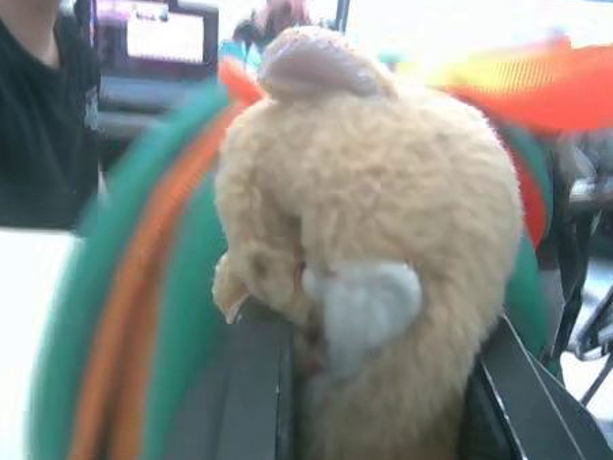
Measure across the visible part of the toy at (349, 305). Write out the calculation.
Actual span: about 4.5 cm
Edge pixels: (216, 304), (500, 308)
Span in pixels = sqrt((500 - 216)^2 + (308 - 304)^2) = 284 px
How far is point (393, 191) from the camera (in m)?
0.071
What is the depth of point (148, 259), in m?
0.108
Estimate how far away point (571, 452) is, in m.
0.060
